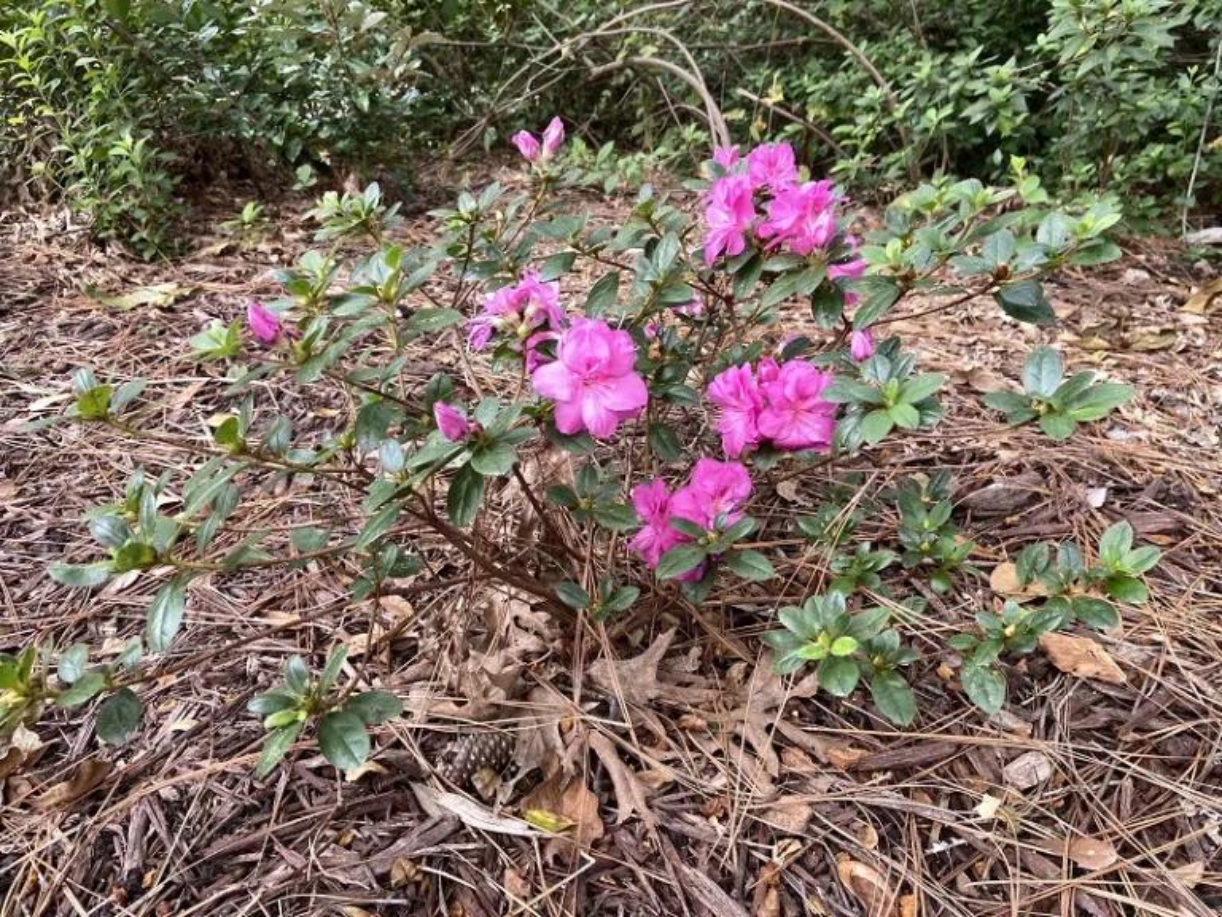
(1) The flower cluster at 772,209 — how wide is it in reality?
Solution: approx. 0.116 metres
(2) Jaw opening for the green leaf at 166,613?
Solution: approx. 0.019 metres
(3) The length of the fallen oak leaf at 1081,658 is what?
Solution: approx. 0.069 metres
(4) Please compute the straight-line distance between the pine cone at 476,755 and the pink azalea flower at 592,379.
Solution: approx. 0.276 metres
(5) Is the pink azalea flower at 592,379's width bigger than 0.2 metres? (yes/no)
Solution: no
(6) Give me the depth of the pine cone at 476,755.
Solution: approx. 0.705 metres
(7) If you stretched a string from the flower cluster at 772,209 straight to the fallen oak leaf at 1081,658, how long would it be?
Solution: approx. 0.394 metres
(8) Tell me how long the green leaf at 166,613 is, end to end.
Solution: approx. 0.045 metres
